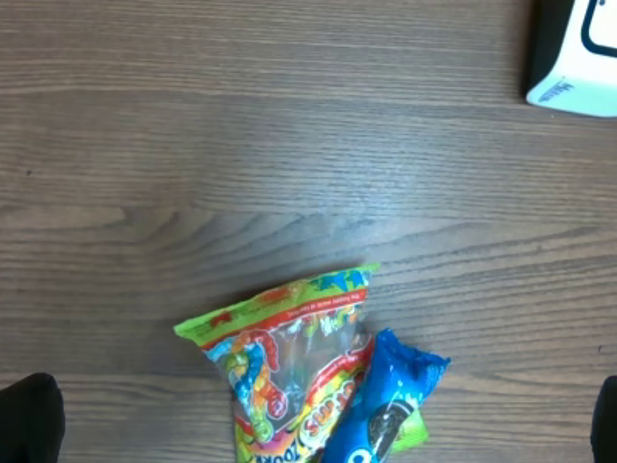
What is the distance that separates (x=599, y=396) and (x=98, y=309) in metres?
0.358

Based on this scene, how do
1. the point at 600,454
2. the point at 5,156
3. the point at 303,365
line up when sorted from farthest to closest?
the point at 5,156 > the point at 303,365 > the point at 600,454

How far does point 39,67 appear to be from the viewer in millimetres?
376

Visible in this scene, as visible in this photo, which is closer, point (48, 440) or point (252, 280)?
point (48, 440)

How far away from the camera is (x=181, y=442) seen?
37.9 centimetres

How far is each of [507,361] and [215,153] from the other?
0.283 metres

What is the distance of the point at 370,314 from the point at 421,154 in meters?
0.132

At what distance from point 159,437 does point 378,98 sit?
0.307 metres

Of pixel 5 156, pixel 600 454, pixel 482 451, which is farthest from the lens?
pixel 482 451

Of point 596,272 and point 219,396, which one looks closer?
point 219,396

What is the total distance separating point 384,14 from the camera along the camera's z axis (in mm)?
397

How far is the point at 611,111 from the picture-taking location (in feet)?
1.274

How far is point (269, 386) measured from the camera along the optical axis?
1.076 feet

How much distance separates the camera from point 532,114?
1.330 feet

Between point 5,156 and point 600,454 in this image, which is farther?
point 5,156

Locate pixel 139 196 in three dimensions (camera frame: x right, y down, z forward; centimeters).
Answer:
(-12.6, -2.6, 38.0)

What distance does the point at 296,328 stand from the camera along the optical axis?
33.3 centimetres

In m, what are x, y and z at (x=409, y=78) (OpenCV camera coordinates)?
(0.080, -0.122, 0.398)

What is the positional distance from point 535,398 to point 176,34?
402 mm

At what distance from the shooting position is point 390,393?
337 millimetres

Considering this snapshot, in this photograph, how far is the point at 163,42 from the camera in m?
0.383

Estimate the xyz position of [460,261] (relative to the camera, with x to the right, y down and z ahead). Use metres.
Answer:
(0.121, 0.024, 0.398)
